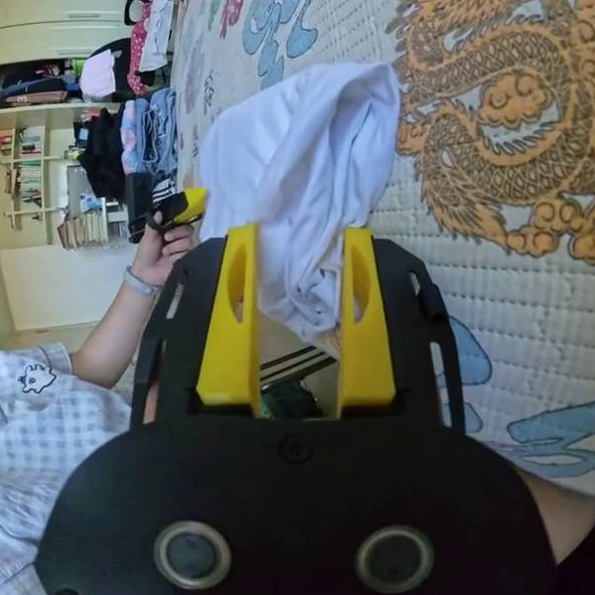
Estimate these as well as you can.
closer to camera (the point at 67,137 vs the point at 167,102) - The point at 167,102.
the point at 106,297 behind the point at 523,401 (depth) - 209 cm.
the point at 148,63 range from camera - 82 cm.
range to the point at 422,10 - 6 cm.
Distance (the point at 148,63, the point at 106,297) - 199 cm.
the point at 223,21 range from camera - 22 cm.
